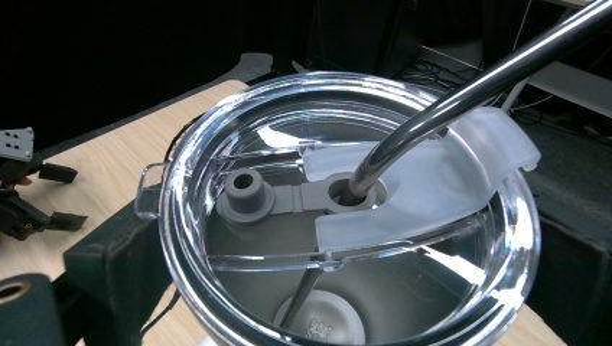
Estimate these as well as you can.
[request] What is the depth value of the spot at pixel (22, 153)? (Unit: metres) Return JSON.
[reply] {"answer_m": 0.35}
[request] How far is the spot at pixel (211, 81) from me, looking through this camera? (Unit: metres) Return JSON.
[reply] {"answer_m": 1.41}
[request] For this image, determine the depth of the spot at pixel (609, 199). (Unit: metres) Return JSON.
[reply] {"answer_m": 1.41}
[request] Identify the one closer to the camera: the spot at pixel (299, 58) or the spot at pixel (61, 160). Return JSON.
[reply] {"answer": "spot at pixel (61, 160)"}
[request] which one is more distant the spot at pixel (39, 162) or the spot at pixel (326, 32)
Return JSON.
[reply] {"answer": "spot at pixel (326, 32)"}
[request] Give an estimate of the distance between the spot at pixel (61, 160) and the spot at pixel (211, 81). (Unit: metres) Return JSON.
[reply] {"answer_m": 1.00}
